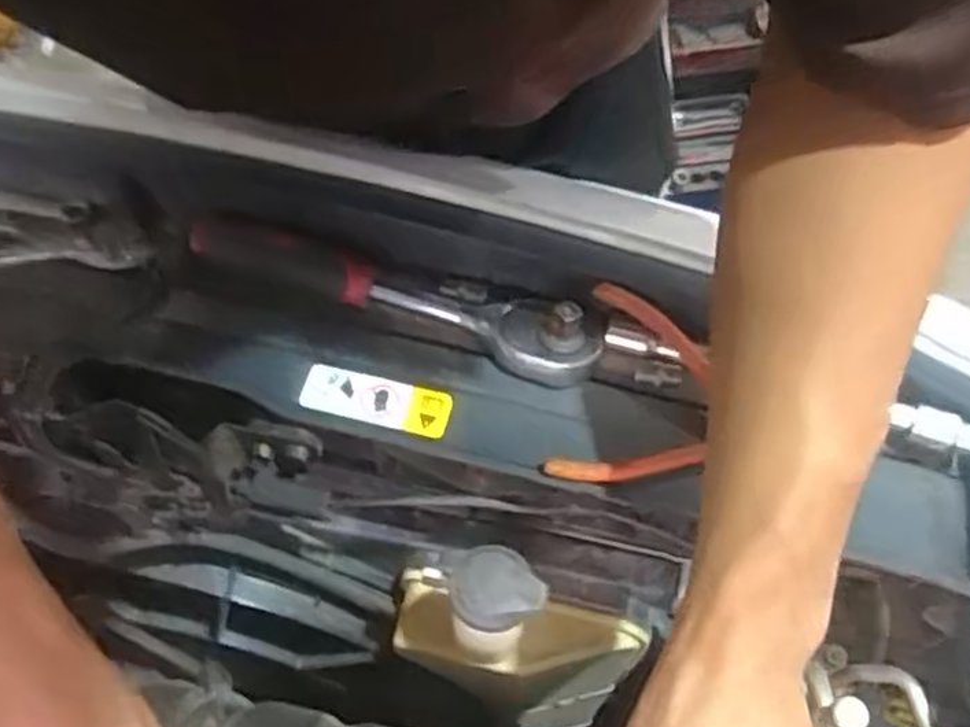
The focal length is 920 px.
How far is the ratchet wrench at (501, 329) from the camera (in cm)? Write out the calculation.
Edge pixels: (194, 221), (599, 357)
Physical size across the line of sight: about 23.1 cm
Size in pixels = sqrt((599 - 194)^2 + (357 - 221)^2) = 427 px
Depth = focal length * physical size / size in pixels = 920 * 23.1 / 427 = 49.8 cm
